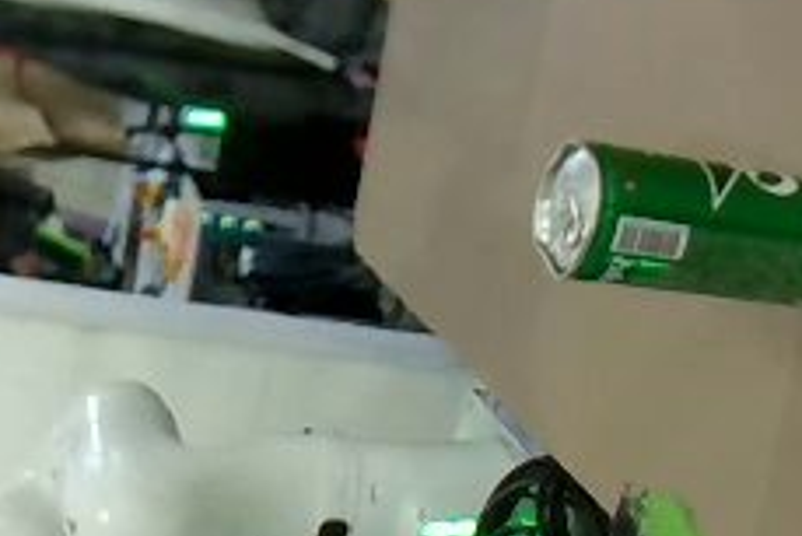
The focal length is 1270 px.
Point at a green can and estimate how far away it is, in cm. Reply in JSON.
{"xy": [621, 218], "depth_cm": 43.1}
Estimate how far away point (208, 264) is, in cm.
323.9
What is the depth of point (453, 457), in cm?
102.4
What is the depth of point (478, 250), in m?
0.883
